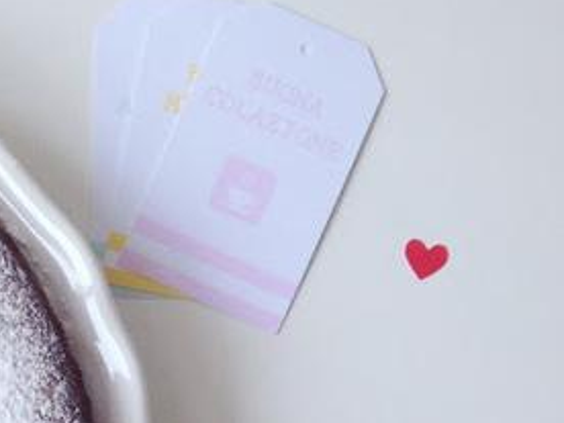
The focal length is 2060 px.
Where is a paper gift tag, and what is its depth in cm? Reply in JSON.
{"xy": [256, 164], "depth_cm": 54.2}
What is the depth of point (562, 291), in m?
0.552
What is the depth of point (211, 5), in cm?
54.3
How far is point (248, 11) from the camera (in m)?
0.543
